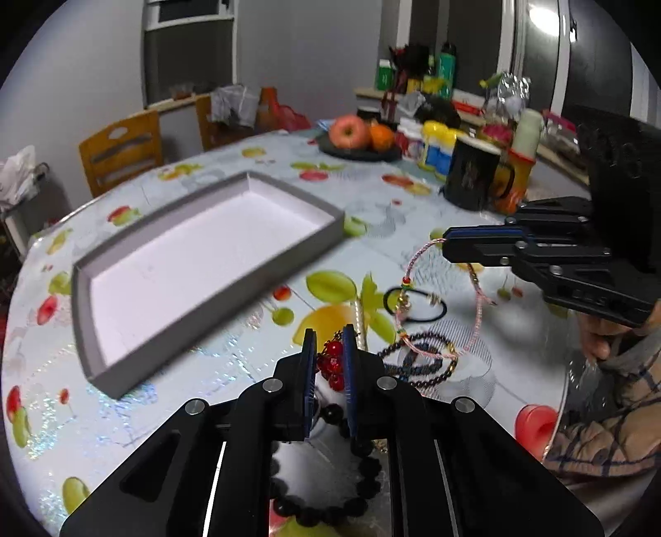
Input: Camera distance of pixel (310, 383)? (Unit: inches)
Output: Around 3 in.
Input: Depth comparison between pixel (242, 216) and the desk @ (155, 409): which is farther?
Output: Pixel (242, 216).
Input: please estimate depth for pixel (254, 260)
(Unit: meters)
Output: Around 0.26 m.
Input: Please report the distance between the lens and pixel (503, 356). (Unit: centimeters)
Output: Around 19 cm.
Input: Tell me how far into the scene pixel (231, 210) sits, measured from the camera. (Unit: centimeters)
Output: Around 33 cm.
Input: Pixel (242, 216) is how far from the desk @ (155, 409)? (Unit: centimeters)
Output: Around 26 cm.
